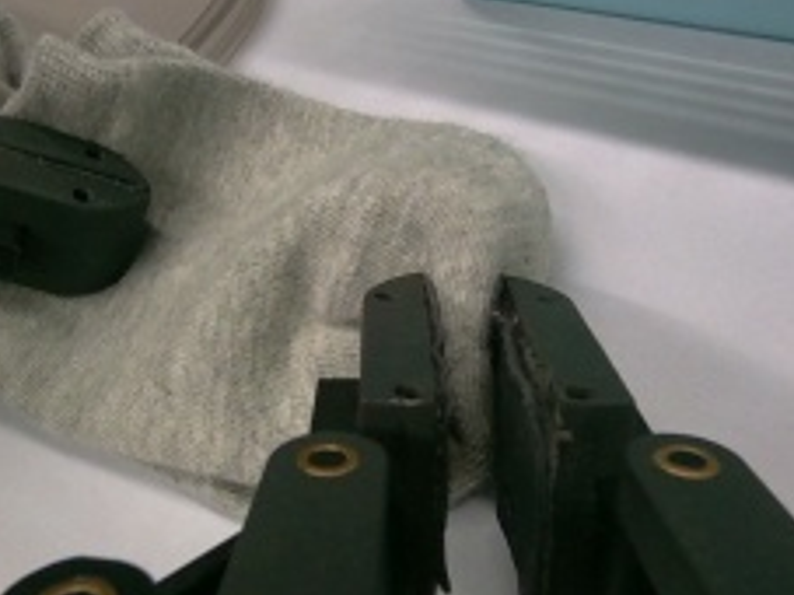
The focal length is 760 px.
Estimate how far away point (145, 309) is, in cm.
12.4
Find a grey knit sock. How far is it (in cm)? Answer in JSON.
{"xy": [320, 197], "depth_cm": 10.5}
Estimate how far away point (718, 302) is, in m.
0.11
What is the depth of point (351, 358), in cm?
10.1
